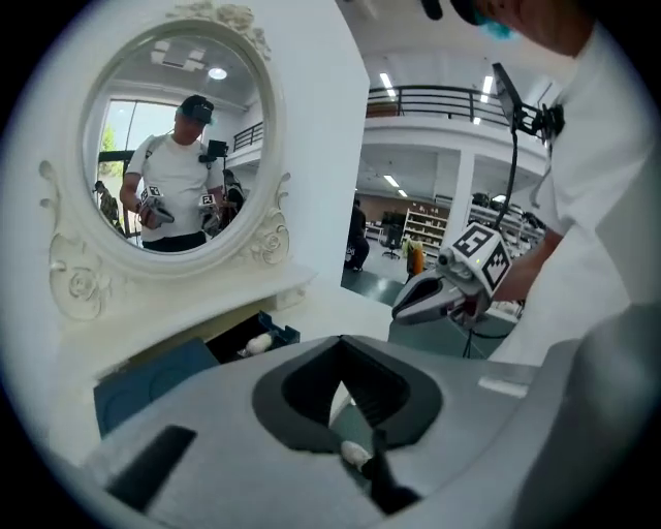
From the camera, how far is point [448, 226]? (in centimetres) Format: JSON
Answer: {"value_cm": 211.0}
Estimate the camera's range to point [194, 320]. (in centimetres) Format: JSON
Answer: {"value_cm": 25.3}
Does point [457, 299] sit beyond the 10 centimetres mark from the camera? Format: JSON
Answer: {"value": true}
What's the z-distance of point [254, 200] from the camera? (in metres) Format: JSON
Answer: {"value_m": 0.409}
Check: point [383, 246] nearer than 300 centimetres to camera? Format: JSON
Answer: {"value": false}
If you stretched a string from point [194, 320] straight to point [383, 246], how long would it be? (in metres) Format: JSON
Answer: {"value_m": 4.919}
